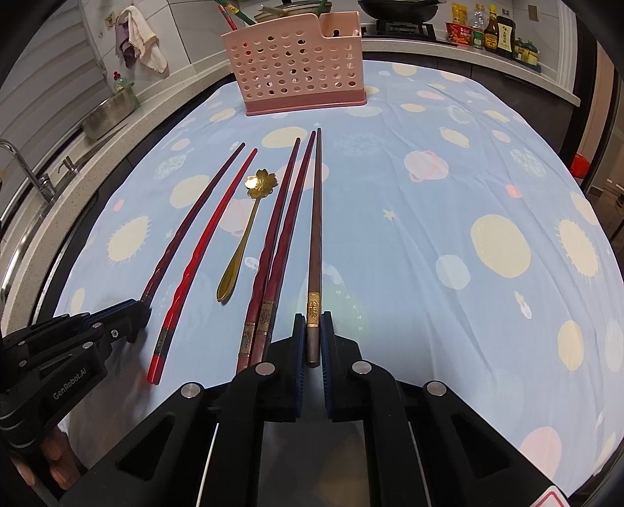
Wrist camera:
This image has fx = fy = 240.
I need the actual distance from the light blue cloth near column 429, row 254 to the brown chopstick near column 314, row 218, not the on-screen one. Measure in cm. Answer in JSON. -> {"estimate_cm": 8.2}
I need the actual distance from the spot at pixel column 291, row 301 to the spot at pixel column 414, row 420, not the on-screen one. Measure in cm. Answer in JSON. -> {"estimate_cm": 9.3}
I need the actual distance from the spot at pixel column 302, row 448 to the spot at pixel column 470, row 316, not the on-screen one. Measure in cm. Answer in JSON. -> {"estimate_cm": 11.2}
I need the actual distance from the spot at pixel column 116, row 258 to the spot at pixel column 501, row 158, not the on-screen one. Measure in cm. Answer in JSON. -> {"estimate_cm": 42.1}
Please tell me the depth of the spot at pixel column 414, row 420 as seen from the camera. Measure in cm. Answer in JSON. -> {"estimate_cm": 6.1}
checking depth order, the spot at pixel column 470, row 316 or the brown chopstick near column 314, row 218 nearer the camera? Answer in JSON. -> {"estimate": "spot at pixel column 470, row 316"}
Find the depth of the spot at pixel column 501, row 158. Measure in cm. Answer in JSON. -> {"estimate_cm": 18.2}
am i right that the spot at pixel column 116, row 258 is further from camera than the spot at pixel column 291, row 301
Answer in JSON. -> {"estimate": true}
